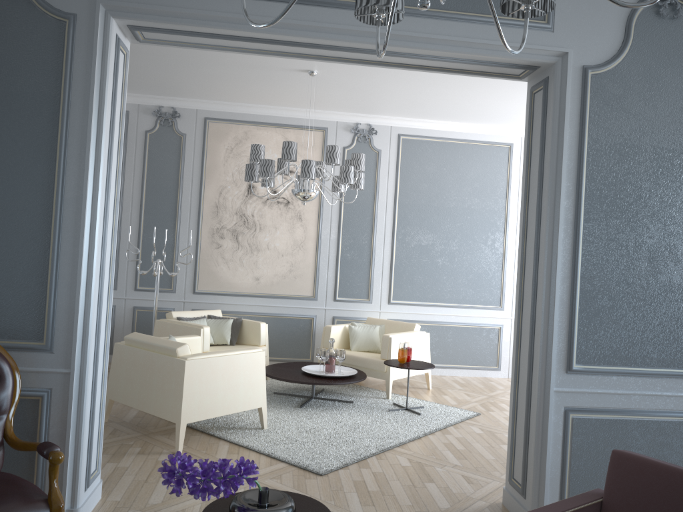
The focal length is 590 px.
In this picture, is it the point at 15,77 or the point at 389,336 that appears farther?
the point at 389,336

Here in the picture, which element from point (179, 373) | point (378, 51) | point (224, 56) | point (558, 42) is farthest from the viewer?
point (224, 56)

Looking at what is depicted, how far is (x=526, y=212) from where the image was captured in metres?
2.98

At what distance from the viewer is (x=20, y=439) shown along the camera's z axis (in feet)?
8.14

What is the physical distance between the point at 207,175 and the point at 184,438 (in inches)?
123

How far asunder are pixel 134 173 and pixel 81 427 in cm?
401

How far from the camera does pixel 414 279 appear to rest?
6.39m

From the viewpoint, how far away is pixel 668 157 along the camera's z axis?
282 cm

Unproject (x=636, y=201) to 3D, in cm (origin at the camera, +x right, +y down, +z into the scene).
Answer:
(140, -21, 280)

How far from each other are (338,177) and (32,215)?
9.93ft

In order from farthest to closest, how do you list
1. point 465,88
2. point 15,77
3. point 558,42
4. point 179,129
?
point 179,129, point 465,88, point 558,42, point 15,77

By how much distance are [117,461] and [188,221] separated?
320cm

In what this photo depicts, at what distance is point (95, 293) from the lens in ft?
8.39

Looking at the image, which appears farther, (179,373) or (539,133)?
(179,373)

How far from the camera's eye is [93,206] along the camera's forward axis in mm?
2535

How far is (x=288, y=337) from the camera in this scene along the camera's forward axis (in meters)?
6.23

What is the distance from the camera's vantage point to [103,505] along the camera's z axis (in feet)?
8.98

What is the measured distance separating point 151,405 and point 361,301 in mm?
2992

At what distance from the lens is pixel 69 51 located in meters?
2.51

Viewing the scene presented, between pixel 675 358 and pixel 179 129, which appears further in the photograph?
pixel 179 129

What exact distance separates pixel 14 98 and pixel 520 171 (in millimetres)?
5263

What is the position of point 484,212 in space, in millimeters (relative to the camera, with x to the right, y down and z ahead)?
(1569, -366, 6487)

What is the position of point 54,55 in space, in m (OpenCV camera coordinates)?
(-1.22, -0.81, 2.51)
